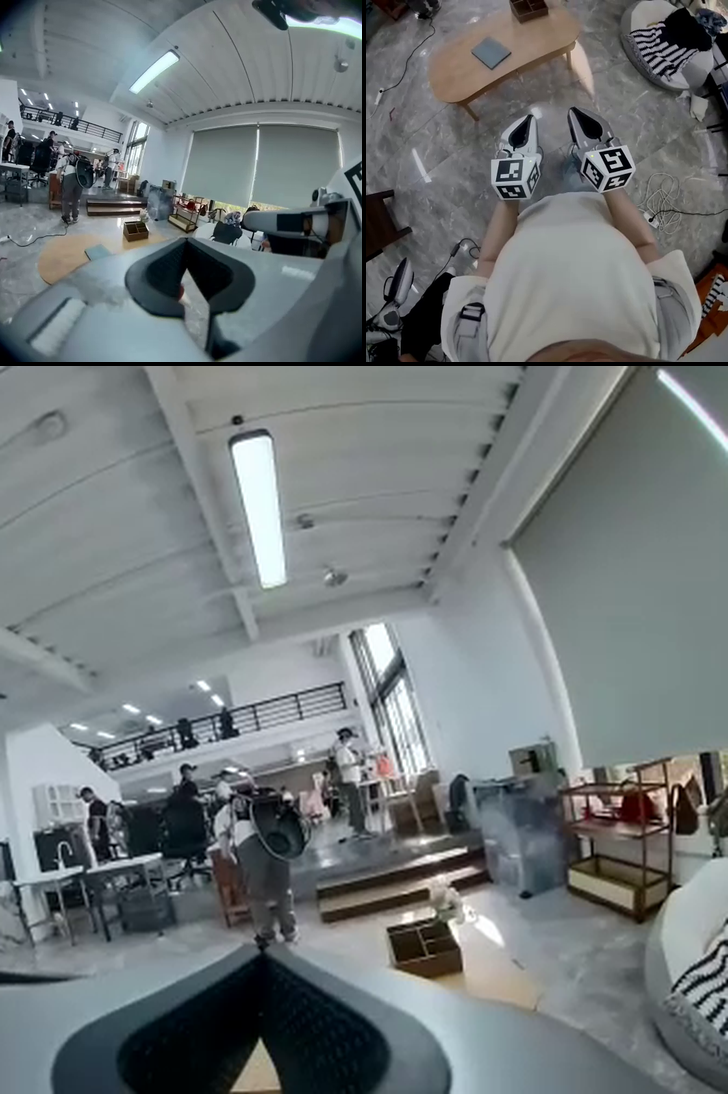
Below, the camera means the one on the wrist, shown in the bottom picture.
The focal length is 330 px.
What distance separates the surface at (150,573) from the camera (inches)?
The z-distance from the camera to the surface at (150,573) is 76.1in.

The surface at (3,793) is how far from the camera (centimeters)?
The depth of the surface at (3,793) is 223.4cm.

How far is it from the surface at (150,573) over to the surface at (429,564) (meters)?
From the surface at (150,573) to the surface at (429,564) it is 2.480m.

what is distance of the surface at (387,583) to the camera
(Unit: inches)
From where the picture was taken, the surface at (387,583) is about 131.5in away.

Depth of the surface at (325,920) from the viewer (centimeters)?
The surface at (325,920) has a depth from the camera of 228.9cm.

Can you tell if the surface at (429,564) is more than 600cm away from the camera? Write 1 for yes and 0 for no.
0

